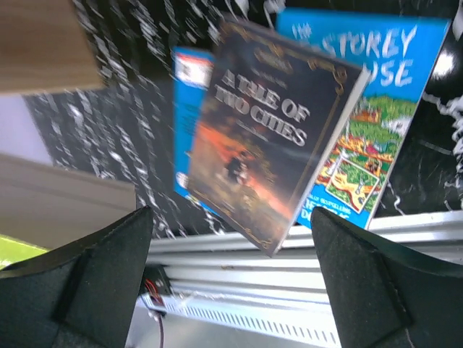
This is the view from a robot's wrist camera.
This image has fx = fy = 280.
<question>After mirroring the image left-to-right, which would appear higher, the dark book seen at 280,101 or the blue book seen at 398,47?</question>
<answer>The blue book</answer>
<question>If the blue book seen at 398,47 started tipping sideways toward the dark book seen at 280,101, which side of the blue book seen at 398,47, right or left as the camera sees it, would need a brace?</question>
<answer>Left</answer>
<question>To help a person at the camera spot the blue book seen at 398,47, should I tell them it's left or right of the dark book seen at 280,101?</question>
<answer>Right</answer>
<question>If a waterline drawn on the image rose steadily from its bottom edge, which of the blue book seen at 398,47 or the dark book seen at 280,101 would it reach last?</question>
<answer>The blue book</answer>
